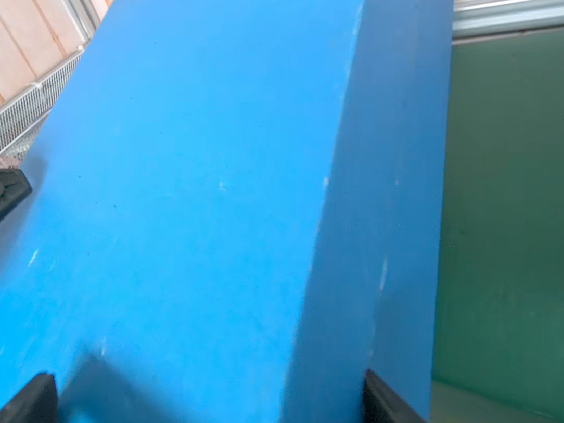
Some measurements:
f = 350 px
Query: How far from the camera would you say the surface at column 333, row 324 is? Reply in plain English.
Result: Around 85 millimeters.
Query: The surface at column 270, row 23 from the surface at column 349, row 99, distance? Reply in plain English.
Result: Looks like 55 millimeters.
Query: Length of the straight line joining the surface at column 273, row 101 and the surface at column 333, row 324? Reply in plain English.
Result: 65 millimeters or so.
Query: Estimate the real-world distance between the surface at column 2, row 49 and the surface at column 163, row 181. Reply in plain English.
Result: About 599 millimeters apart.
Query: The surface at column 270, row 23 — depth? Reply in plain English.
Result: About 135 millimeters from the camera.
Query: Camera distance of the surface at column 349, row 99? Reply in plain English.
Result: The depth is 102 millimeters.
